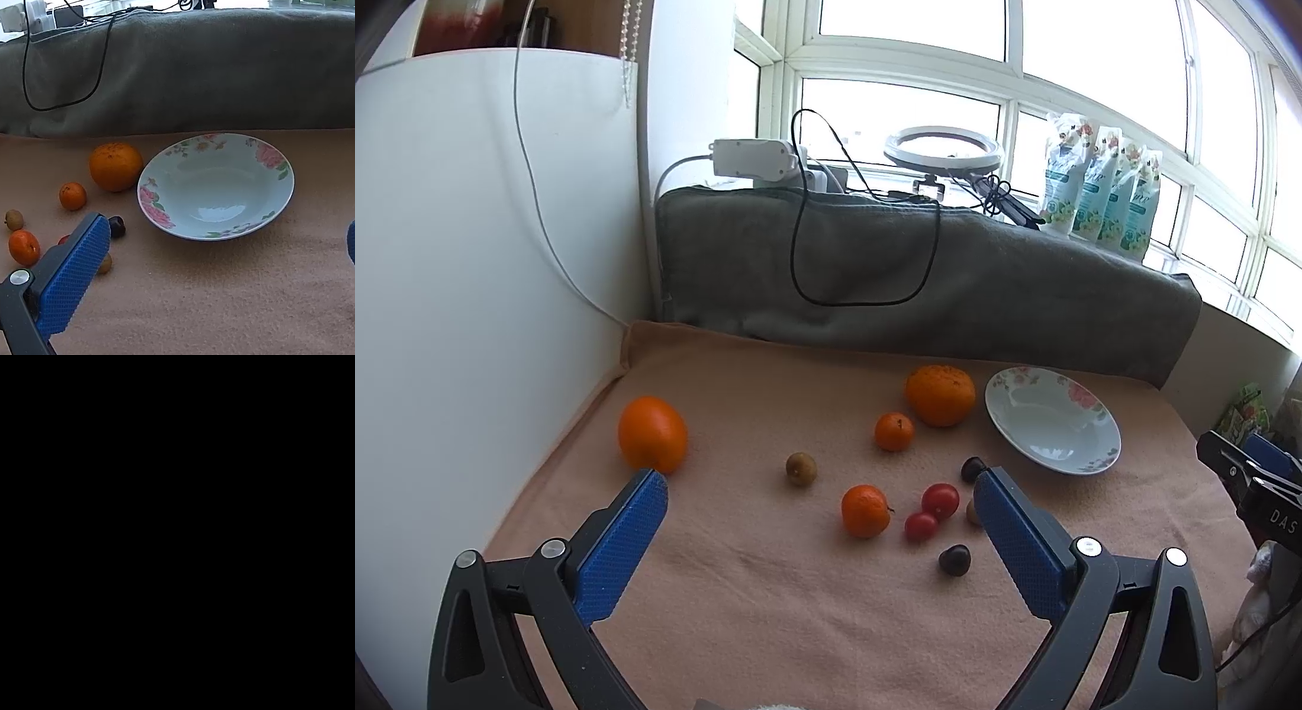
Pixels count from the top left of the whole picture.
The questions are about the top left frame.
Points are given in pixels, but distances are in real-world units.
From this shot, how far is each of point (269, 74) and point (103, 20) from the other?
261mm

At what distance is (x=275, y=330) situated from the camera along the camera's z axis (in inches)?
8.09

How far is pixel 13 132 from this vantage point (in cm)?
52.0

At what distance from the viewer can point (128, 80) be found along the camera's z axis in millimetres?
382

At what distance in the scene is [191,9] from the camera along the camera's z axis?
0.353m

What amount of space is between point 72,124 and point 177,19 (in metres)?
0.242

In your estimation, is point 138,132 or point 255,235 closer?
point 255,235

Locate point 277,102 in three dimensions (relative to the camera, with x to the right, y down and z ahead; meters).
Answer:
(0.139, -0.104, 0.375)

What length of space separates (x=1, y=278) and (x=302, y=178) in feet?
1.299

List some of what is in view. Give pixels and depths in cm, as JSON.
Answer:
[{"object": "fruits", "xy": [115, 166], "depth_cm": 35.3}, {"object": "plate", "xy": [216, 185], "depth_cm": 35.6}]

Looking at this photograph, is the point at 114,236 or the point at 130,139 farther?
the point at 130,139

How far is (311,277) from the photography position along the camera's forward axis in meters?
0.237

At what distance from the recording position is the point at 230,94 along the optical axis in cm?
37.9

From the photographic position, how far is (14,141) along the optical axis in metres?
0.507

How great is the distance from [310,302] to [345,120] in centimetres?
28.6

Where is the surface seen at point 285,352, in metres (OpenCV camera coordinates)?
(0.078, 0.145, 0.189)

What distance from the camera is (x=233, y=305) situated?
0.773 feet

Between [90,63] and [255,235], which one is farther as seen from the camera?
[90,63]
